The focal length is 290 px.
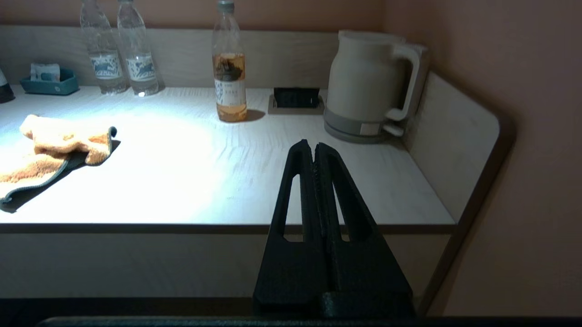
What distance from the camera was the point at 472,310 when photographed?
409mm

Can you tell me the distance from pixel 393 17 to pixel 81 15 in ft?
2.37

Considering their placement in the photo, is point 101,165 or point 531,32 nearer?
point 531,32

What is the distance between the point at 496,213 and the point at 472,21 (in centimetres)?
26.0

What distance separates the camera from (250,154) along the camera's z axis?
53.1cm

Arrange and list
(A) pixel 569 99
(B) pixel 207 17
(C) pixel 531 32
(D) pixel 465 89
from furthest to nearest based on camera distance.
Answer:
(B) pixel 207 17 → (D) pixel 465 89 → (C) pixel 531 32 → (A) pixel 569 99

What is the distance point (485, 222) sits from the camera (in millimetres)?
385

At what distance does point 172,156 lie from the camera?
0.52m

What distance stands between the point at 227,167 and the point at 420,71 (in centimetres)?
34.8

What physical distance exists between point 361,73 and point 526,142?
27.1 centimetres

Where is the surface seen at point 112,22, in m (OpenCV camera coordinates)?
(-0.453, -0.355, 0.735)

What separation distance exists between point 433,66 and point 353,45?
0.14m

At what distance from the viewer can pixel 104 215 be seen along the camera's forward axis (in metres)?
0.39

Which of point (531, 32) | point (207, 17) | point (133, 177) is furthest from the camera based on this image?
point (207, 17)

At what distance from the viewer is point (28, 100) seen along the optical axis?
2.334ft

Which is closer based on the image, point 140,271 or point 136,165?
point 140,271

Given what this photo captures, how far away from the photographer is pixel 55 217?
384 mm

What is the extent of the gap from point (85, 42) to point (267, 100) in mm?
456

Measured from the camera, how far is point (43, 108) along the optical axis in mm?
673

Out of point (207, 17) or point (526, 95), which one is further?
point (207, 17)

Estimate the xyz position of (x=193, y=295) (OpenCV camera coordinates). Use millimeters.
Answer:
(-157, 207, 462)

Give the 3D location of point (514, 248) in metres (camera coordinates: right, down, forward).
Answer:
(0.258, 0.098, 0.339)

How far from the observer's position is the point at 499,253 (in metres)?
0.36
